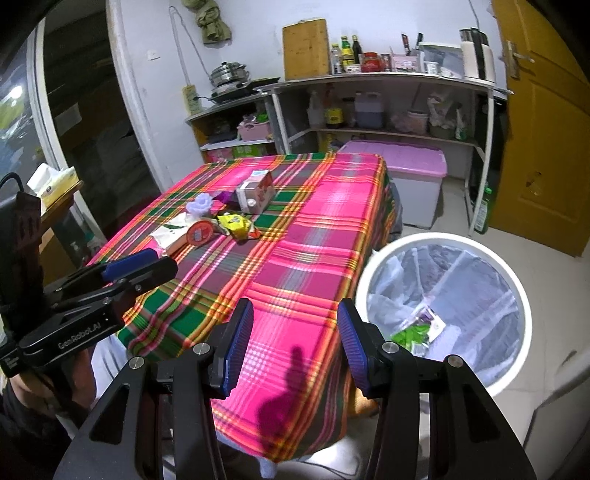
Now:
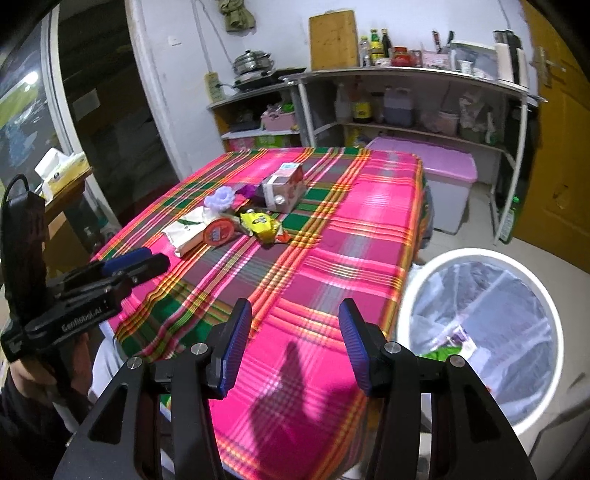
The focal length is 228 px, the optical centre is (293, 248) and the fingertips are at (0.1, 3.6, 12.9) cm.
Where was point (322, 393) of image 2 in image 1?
[289, 355]
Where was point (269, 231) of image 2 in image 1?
[242, 229]
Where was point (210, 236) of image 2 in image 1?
[193, 236]
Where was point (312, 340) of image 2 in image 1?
[279, 313]
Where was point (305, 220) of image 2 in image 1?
[274, 219]
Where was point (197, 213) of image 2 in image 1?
[180, 219]
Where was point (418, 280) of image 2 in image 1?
[375, 262]
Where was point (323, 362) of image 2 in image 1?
[289, 329]
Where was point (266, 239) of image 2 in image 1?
[240, 236]
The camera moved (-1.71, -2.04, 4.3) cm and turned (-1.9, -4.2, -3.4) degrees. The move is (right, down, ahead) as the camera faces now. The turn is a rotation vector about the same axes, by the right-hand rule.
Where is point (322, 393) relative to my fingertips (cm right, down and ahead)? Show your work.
In image 1: (289, 355)
Lens distortion: too large to triangulate
Depth by eye ≈ 14.4 cm
Right of the camera ≈ 2.1 cm
Down from the camera ≈ 10.8 cm
From the fingertips = (right, down, depth) - fingertips = (2.1, 10.8, 14.4) - (0.1, 3.6, 12.9) = (2.0, 7.2, 1.5) cm
Between the fingers? no
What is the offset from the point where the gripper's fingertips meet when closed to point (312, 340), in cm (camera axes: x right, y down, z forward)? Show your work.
In image 1: (279, 313)
Lens distortion: too large to triangulate
Depth by eye ≈ 18.1 cm
Right of the camera ≈ 1.6 cm
Down from the camera ≈ 7.8 cm
From the fingertips = (right, down, depth) - fingertips = (1.6, 7.8, 18.1) - (0.1, 3.6, 12.9) = (1.5, 4.2, 5.2) cm
Between the fingers? no
